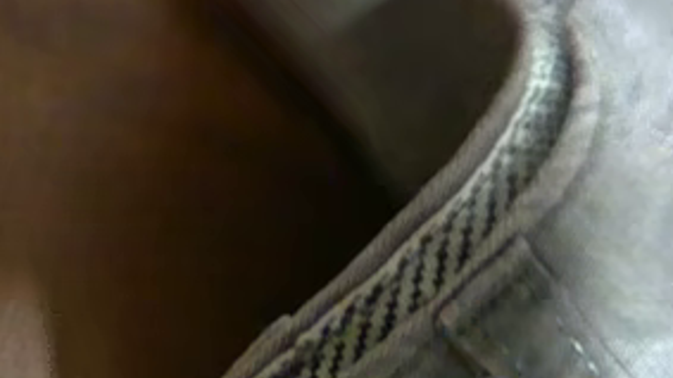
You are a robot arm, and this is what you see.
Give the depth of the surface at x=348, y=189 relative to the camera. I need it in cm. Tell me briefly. The surface at x=348, y=189 sits about 15.4 cm away.
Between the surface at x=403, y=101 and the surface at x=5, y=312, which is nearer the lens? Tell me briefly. The surface at x=5, y=312 is in front.
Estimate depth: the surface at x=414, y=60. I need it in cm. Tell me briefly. It's 14.4 cm away.
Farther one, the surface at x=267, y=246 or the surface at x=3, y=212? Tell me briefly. I think the surface at x=267, y=246.
